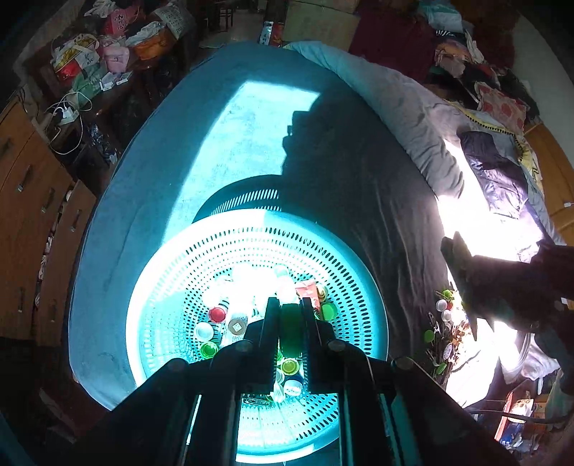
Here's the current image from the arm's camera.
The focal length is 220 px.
The spot at (x=325, y=416) appears at a camera distance of 23.9 cm.
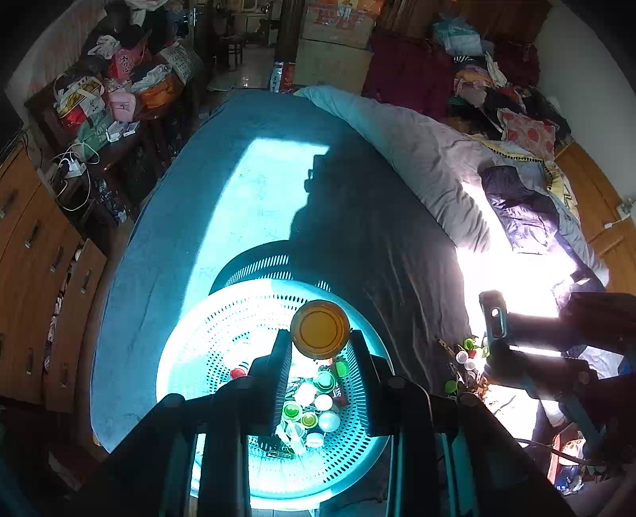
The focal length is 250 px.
The spot at (x=128, y=372) appears at a camera distance of 33.8 cm.
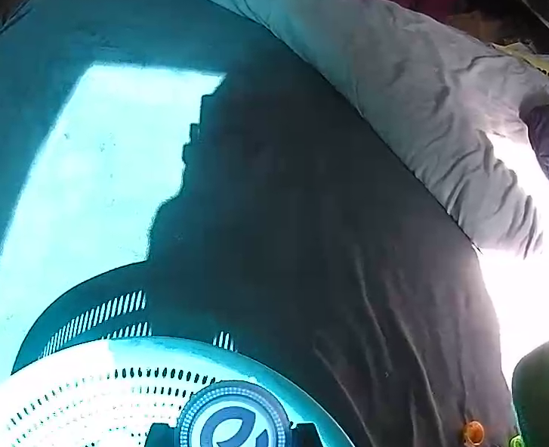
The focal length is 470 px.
The spot at (x=476, y=249) appears at a camera distance of 69.3 cm.
